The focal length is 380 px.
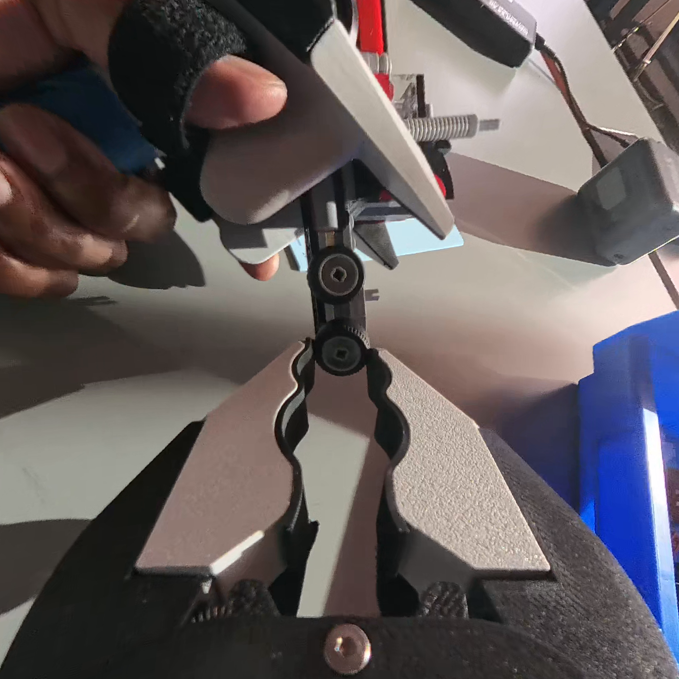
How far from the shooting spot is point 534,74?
42.7 cm

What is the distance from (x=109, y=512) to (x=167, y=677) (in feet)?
0.117

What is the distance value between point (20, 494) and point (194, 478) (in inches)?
3.83

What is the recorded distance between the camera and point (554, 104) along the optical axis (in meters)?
0.417

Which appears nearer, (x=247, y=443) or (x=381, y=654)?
(x=381, y=654)

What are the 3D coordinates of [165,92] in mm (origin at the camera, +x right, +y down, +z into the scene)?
(-43, -59, 104)

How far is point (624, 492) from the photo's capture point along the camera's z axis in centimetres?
17.6

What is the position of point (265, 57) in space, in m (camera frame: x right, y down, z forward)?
(-0.020, -0.076, 0.118)

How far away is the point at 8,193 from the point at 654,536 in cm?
26.7

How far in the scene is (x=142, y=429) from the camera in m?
0.150

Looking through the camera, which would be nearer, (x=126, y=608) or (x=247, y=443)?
(x=126, y=608)

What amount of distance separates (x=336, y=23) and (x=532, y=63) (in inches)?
16.92

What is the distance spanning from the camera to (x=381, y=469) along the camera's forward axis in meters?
0.180

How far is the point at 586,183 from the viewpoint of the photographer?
35.0 centimetres

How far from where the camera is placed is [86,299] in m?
0.165

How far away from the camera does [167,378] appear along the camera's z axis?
162 millimetres

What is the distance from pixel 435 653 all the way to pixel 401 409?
5.9 cm

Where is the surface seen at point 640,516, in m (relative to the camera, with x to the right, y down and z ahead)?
(0.139, 0.084, 0.165)

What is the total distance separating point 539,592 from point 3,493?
162 millimetres

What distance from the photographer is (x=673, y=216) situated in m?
0.288
